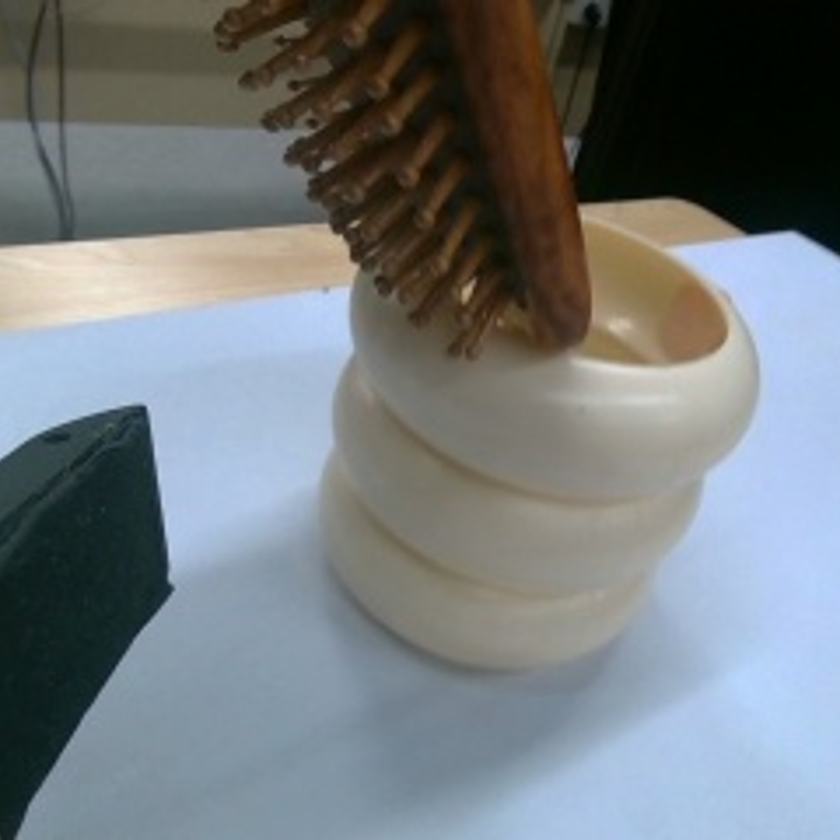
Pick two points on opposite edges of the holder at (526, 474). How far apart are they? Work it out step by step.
Actual size: about 9.4 cm
Edge pixels: (335, 411), (708, 471)
Size in pixels = sqrt((708 - 335)^2 + (471 - 411)^2) = 378 px
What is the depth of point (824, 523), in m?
0.302
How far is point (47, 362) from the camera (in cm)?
27.1
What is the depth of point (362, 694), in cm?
19.8
